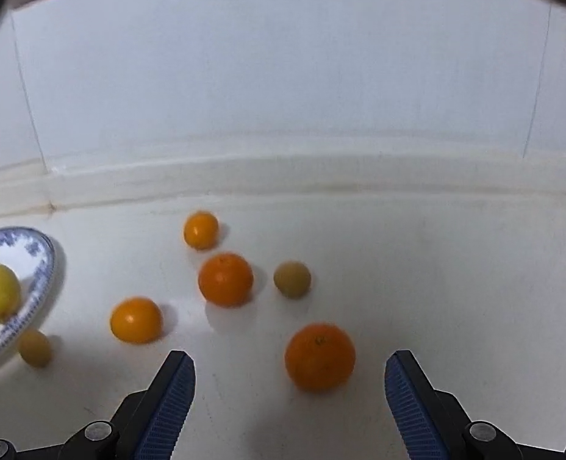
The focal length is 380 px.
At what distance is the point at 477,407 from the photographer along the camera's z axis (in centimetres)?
19.4

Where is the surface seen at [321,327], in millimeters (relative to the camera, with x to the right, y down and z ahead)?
(22, 57, 214)

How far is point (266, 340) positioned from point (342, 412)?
74 mm

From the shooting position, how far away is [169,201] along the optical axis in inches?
15.82

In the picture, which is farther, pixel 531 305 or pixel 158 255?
pixel 158 255

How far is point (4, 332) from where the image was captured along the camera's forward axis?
0.232 meters

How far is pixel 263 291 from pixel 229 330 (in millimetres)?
45

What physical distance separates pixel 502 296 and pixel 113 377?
0.302m

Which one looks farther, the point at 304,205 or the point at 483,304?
the point at 304,205

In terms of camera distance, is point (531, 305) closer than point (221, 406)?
No

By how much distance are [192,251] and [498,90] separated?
14.50 inches

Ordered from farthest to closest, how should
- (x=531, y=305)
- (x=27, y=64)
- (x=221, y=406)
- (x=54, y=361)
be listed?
(x=27, y=64) → (x=531, y=305) → (x=54, y=361) → (x=221, y=406)

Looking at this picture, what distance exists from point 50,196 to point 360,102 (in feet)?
1.218

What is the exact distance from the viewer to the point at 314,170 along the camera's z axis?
1.294ft

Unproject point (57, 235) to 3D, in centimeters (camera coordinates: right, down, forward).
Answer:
(-24.5, 0.3, 35.8)

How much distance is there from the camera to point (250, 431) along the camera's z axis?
0.191 m

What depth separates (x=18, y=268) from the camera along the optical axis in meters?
0.304

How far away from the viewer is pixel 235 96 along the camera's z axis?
0.360m

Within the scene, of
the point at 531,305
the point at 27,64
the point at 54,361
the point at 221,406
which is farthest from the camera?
the point at 27,64

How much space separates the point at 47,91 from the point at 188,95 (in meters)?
0.166

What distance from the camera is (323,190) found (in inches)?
15.98

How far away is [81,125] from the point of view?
1.193ft

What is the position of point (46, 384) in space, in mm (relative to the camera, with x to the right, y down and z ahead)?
(-166, 105, 209)
